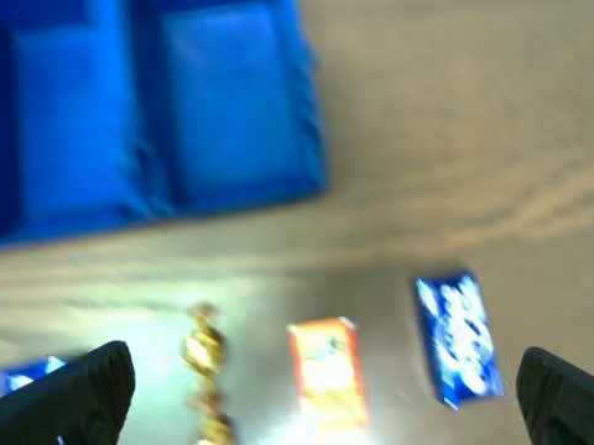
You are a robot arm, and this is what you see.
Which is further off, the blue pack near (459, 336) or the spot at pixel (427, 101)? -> spot at pixel (427, 101)
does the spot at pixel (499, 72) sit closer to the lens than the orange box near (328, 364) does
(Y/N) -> N
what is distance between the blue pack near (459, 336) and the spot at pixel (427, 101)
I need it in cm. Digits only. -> 17.7
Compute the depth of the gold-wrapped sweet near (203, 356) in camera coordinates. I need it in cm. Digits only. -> 24.9
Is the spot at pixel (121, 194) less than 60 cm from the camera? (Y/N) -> Y
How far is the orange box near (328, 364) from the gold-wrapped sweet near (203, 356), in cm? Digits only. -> 7.7
